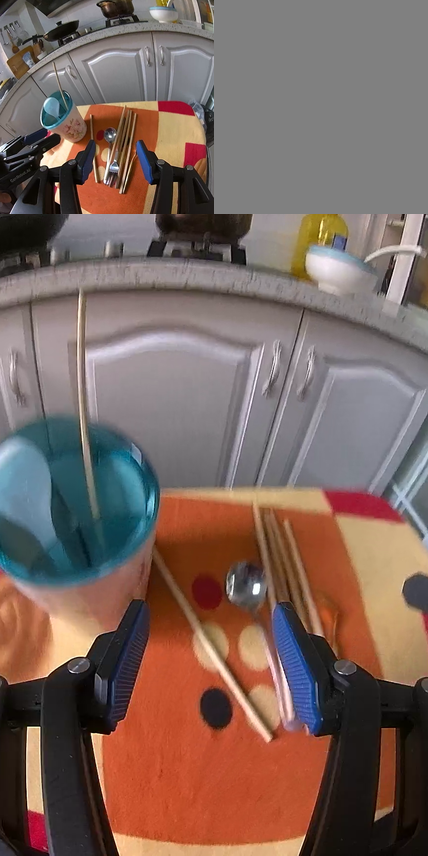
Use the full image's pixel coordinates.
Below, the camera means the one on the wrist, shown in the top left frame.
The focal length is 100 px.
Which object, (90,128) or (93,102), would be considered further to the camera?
(93,102)

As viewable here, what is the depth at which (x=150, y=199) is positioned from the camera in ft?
0.454

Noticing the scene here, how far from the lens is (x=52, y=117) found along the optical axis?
0.965 ft

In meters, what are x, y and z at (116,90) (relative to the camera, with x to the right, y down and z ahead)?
(0.061, -0.102, 0.641)

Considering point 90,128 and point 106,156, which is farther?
point 90,128

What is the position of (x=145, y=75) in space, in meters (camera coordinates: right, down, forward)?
(0.207, -0.178, 0.508)

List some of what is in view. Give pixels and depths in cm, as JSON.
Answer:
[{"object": "tabletop", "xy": [170, 132], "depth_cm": 23.3}, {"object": "cup", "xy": [63, 122], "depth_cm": 23.8}]

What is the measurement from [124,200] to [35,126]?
0.832 metres

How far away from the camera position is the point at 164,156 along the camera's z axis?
198 millimetres

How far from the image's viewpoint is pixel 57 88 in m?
0.721

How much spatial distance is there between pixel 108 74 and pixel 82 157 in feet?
1.738

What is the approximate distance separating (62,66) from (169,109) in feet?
1.998

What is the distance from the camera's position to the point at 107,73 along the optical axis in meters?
0.553

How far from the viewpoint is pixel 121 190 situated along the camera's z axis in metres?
0.172

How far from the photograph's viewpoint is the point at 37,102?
2.371 feet

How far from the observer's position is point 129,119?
30.3 centimetres

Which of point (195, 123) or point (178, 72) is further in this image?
point (178, 72)

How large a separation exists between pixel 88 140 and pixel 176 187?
0.286m
